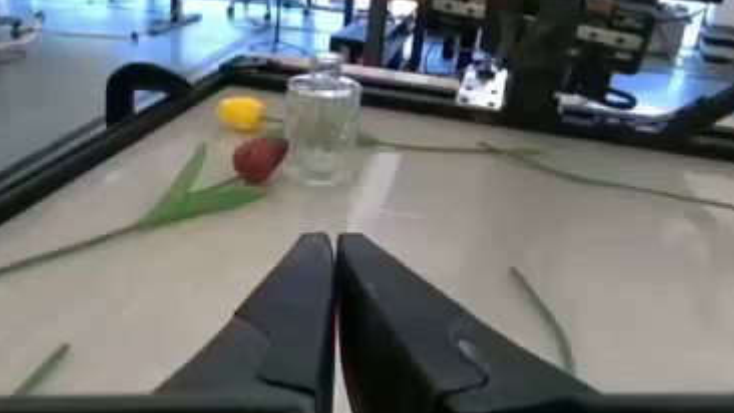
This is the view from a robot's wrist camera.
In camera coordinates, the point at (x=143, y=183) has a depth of 0.528 metres.
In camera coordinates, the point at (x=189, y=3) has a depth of 4.333 metres.
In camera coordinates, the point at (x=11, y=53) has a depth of 3.499 metres.
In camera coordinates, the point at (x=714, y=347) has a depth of 0.431 metres.
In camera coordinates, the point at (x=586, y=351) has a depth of 0.412 metres.
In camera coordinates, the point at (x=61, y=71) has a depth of 3.287 metres.
